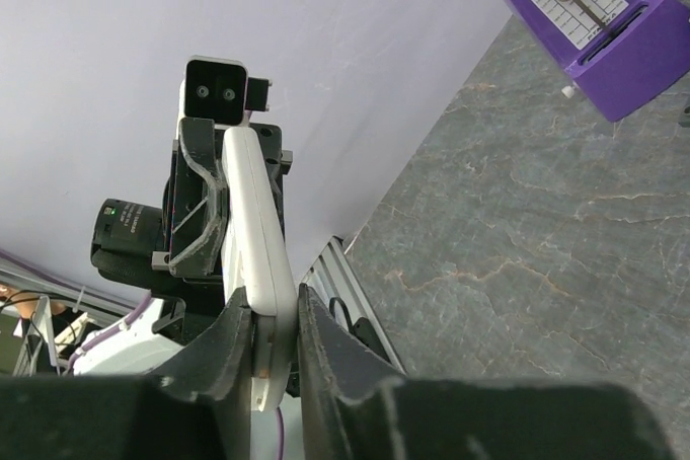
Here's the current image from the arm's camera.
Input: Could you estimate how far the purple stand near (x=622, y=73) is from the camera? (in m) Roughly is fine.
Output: Around 0.37 m
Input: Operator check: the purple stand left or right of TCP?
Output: Right
